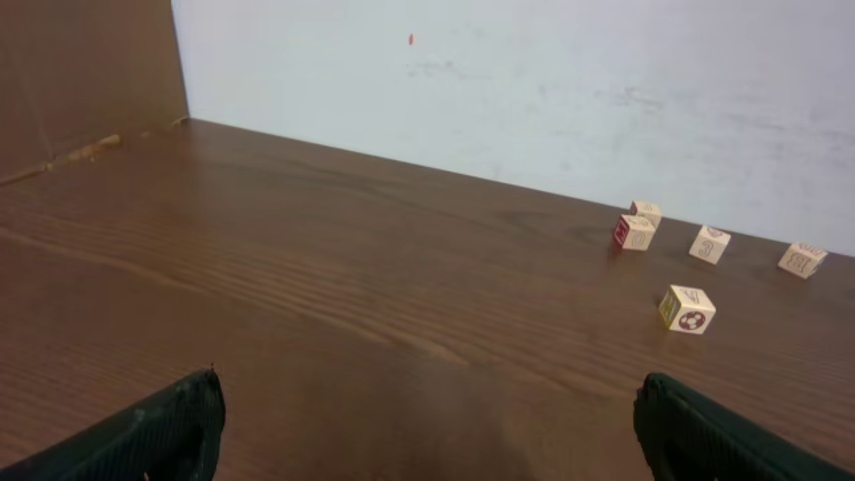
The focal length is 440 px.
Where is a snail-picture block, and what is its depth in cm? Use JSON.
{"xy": [687, 309], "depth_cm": 37.2}
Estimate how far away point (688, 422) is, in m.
0.076
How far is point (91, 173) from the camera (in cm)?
51.0
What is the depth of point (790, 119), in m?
0.496
